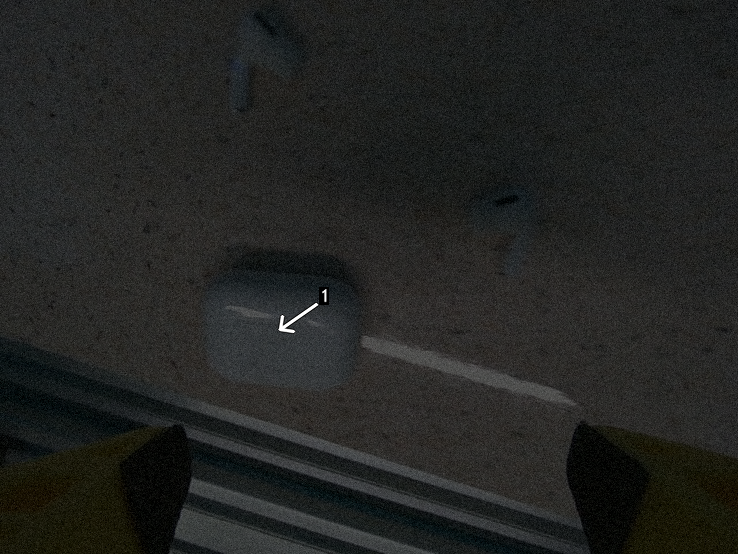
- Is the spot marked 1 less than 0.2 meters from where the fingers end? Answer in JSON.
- {"value": true}
